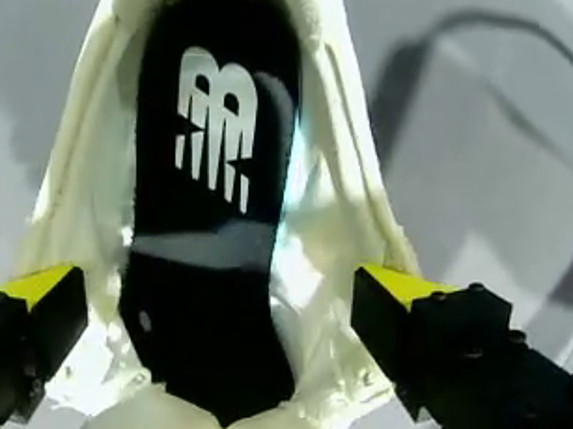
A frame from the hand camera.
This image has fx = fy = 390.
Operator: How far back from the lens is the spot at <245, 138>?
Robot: 14.2 centimeters
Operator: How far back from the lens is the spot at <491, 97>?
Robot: 21.5 centimeters
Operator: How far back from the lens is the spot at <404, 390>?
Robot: 8.4 centimeters
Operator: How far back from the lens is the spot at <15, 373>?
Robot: 6.3 centimeters
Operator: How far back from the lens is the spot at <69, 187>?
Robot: 9.7 centimeters
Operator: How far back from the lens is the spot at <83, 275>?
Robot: 10.3 centimeters
